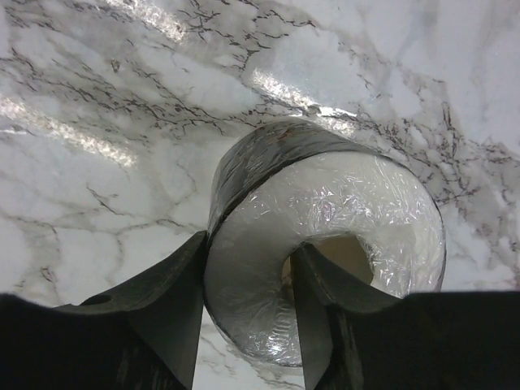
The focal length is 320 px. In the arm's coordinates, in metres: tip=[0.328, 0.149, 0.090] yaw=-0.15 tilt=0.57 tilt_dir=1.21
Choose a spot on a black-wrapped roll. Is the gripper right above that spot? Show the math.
Black-wrapped roll: pixel (357, 202)
Where the gripper would land: (249, 238)
Gap right in the image: about 0.038 m
Gap up in the image: about 0.026 m
Image right, in the arm's axes = (cos(yaw), sin(yaw)) = (cos(-0.15), sin(-0.15)) = (0.989, -0.149)
Image up, in the arm's axes = (-sin(yaw), cos(yaw)) = (0.149, 0.989)
Move = gap right * image right + gap up * image up = 0.038 * (0.989, -0.149) + 0.026 * (0.149, 0.989) = (0.041, 0.020) m
Goal = tip + move = (0.328, 0.149) + (0.041, 0.020) = (0.369, 0.169) m
Length of the move = sqrt(0.041^2 + 0.020^2) = 0.046 m
Lined up (within 0.02 m)? 0.046 >= 0.02, so no
